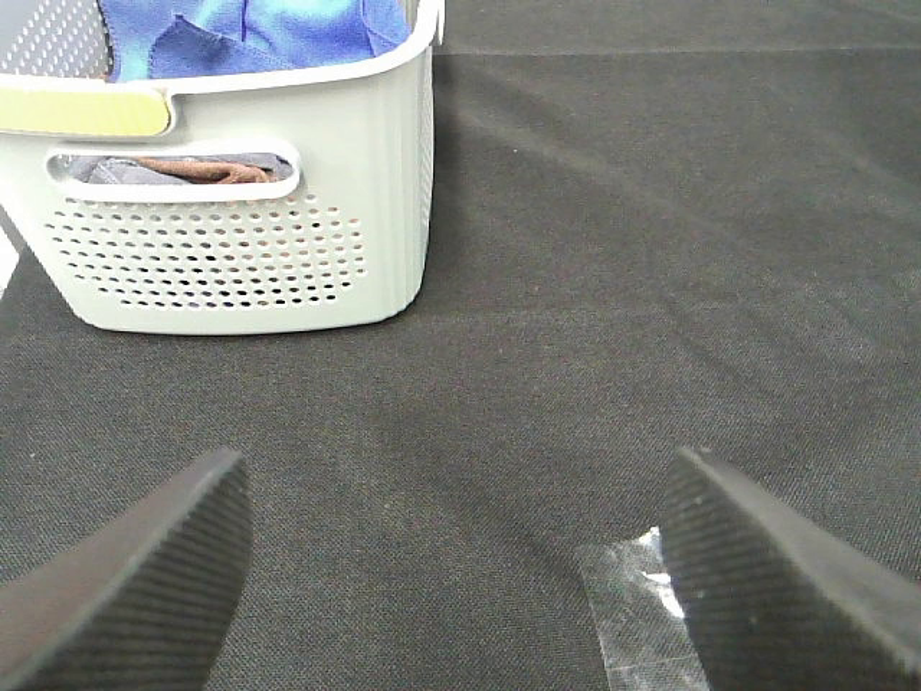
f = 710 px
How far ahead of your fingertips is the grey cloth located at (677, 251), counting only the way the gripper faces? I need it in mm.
The fingertips would draw even with the grey cloth located at (677, 251) after a forward move of 395 millimetres.
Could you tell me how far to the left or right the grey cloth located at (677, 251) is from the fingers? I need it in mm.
The horizontal offset in the image from the tool tip to the grey cloth located at (677, 251) is 165 millimetres right.
